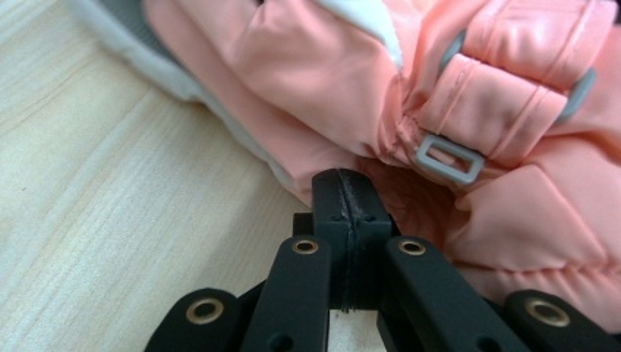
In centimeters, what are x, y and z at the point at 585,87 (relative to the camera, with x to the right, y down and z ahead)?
(6.1, -2.0, 7.1)

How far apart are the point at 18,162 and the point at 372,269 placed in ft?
0.437

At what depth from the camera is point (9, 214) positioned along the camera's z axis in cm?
11.1

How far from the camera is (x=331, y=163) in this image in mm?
107

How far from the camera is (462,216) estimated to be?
0.290 ft

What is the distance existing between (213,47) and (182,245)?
0.072 metres

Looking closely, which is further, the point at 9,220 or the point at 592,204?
the point at 9,220

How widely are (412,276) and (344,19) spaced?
0.064 m

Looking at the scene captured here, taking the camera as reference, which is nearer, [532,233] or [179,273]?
[532,233]

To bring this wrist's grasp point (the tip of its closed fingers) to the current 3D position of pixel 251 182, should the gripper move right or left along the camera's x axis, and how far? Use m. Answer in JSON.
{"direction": "left", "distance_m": 0.035}

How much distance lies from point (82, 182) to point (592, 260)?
0.158 meters

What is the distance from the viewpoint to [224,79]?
0.117m

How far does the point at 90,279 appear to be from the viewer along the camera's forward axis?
10.9 cm

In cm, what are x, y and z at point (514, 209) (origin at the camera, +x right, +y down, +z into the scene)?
(4.9, 0.8, 7.6)

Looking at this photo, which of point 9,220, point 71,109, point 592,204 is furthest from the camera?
point 71,109

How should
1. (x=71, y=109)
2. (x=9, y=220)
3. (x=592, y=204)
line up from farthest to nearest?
(x=71, y=109)
(x=9, y=220)
(x=592, y=204)

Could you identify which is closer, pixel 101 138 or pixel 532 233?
pixel 532 233

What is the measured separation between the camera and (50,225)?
11.2 cm

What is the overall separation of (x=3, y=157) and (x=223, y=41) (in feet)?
0.318

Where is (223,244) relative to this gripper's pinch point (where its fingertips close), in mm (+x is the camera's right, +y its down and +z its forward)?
(-43, 19, 10)

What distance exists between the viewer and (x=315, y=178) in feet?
0.336

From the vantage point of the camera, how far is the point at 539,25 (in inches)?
2.83

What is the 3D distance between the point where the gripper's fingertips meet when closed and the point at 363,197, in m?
0.025

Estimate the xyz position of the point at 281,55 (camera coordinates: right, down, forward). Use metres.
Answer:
(-0.008, -0.034, 0.089)

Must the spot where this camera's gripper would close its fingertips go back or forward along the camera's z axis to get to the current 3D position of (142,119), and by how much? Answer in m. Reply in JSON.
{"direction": "forward", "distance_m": 0.022}

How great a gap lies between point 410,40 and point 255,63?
0.143ft

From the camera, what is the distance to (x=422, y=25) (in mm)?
86
